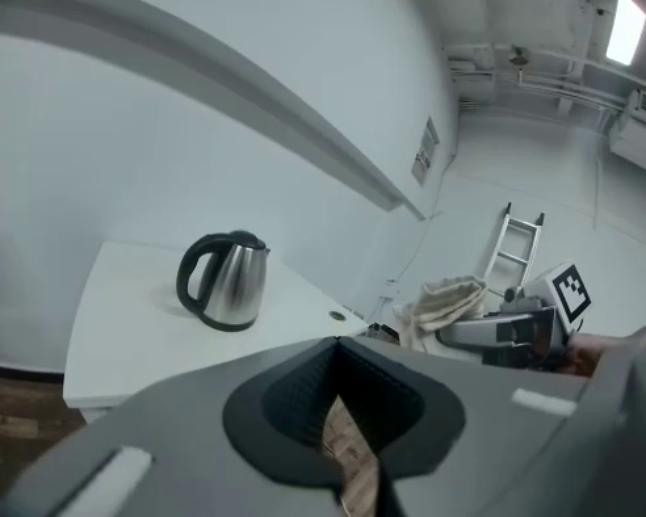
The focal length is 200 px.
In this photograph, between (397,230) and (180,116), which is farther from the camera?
(397,230)

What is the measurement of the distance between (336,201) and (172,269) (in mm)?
880

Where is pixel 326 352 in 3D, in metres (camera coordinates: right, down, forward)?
(0.001, 0.049, 0.100)

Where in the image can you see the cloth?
(445, 305)

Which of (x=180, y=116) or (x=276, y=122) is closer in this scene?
(x=180, y=116)

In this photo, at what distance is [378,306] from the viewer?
2085 mm

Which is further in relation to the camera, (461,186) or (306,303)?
(461,186)

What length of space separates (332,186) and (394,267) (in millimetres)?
1220

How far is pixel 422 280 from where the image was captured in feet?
6.329

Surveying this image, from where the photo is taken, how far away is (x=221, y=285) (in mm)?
383

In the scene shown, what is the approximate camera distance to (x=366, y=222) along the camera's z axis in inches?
56.11

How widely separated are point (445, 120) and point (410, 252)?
1.393m

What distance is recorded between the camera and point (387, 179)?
1.145 meters

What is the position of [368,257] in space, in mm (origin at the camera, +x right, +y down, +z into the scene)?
(383, -4, 1651)

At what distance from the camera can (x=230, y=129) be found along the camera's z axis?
23.73 inches

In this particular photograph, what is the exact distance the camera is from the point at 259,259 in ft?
1.357

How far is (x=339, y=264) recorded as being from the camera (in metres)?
1.415

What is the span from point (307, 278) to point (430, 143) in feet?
5.015

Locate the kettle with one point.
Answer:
(226, 281)
